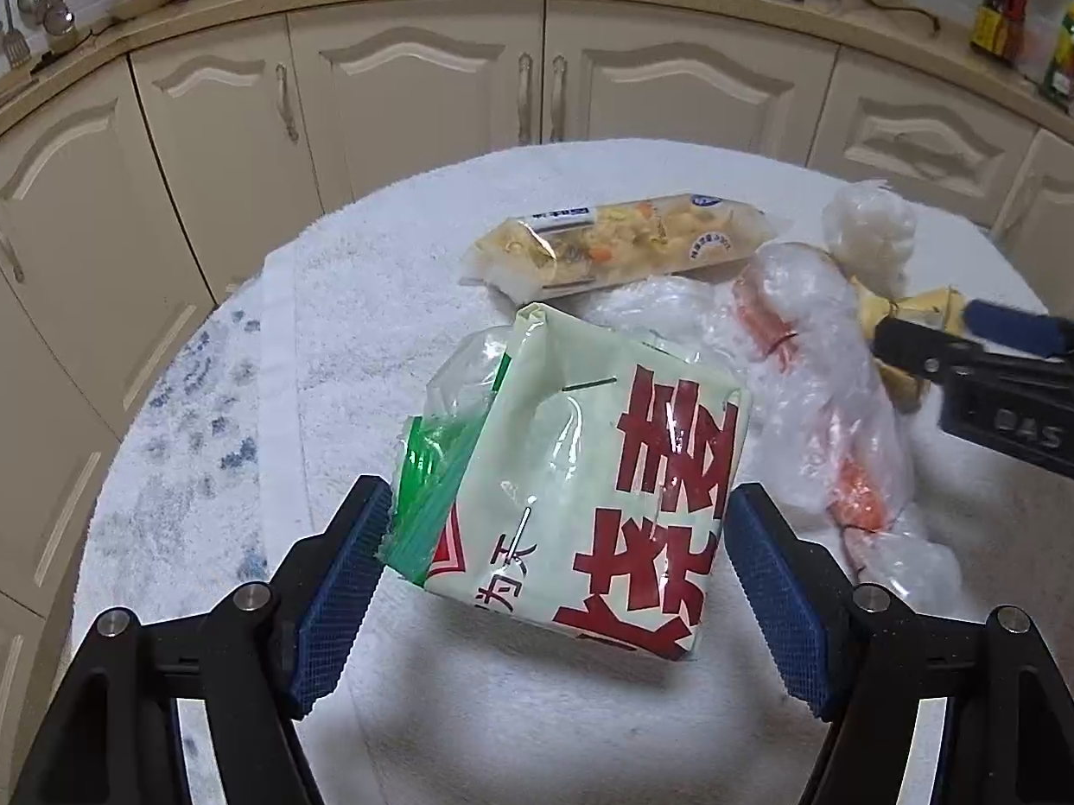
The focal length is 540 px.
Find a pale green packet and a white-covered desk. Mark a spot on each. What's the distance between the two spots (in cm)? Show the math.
Pale green packet: at (601, 488), depth ≈ 12.0 cm
White-covered desk: at (420, 764), depth ≈ 12.1 cm
Gap in the image plane ≈ 10.5 cm
Depth gap = 12.1 - 12.0 = 0.1 cm
Straight-line distance = √(gap in the image plane² + depth gap²) = √(10.5² + 0.1²) = 10.5 cm
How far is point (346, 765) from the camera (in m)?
0.12
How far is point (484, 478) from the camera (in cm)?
11.7
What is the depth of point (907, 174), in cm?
68.4
